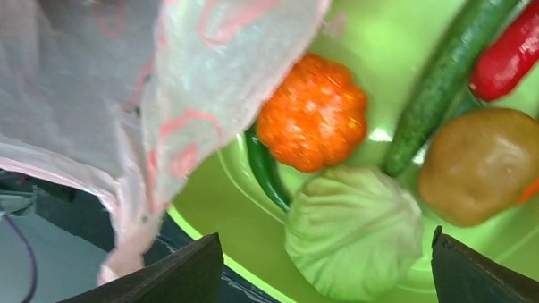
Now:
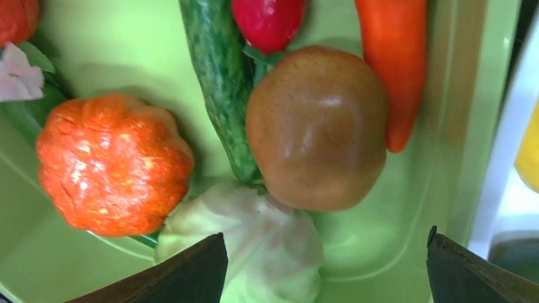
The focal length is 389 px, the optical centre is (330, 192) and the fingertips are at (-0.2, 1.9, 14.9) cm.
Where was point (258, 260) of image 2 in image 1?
[398, 229]
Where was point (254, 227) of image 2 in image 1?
[401, 205]
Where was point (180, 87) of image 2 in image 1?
[380, 85]
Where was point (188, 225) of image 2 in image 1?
[352, 179]
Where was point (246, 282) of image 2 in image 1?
[380, 242]
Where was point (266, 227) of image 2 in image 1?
[409, 210]
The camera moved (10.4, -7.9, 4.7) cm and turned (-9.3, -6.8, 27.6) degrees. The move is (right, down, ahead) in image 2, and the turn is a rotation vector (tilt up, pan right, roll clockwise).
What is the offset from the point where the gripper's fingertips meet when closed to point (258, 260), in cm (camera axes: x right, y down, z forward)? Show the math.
Match in image 1: (398, 229)
Lens distortion: small
Corrected for the turn = (398, 229) rotated by (9.3, 6.8, -27.6) degrees = (440, 120)
Shift in x = 440 − 258 = 182 px
Pixels from centre = 440 − 330 = 110 px
Depth = (focal length × move right − pixels from centre × move ahead) ÷ shift = (389 × 10.4 − 110 × 4.7) ÷ 182 = (4045.6 − 517) ÷ 182 = 3528.6 ÷ 182 = 19.4 cm
Right of the camera = (x − centre x) × depth ÷ focal length = (258 − 330) × 19.4 ÷ 389 = -3.6 cm
Down from the camera = (y − centre y) × depth ÷ focal length = (260 − 192) × 19.4 ÷ 389 = 3.4 cm
Offset = (right, down, depth) − fingertips = (-3.6, 3.4, 19.4) − (-0.2, 1.9, 14.9) = (-3.4, 1.5, 4.5) cm
If I closed now, would that point be between the fingertips? no
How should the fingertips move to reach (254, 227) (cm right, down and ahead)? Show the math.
Match in image 1: (401, 205)
Lens distortion: small
Corrected for the turn = (401, 205) rotated by (9.3, 6.8, -27.6) degrees = (432, 96)
Shift in x = 432 − 254 = 178 px
Pixels from centre = 432 − 330 = 102 px
Depth = (focal length × move right − pixels from centre × move ahead) ÷ shift = (389 × 10.4 − 102 × 4.7) ÷ 178 = (4045.6 − 479.4) ÷ 178 = 3566.2 ÷ 178 = 20.0 cm
Right of the camera = (x − centre x) × depth ÷ focal length = (254 − 330) × 20.0 ÷ 389 = -3.9 cm
Down from the camera = (y − centre y) × depth ÷ focal length = (227 − 192) × 20.0 ÷ 389 = 1.8 cm
Offset = (right, down, depth) − fingertips = (-3.9, 1.8, 20.0) − (-0.2, 1.9, 14.9) = (-3.7, -0.1, 5.1) cm
If I closed now, would that point be between the fingertips? no
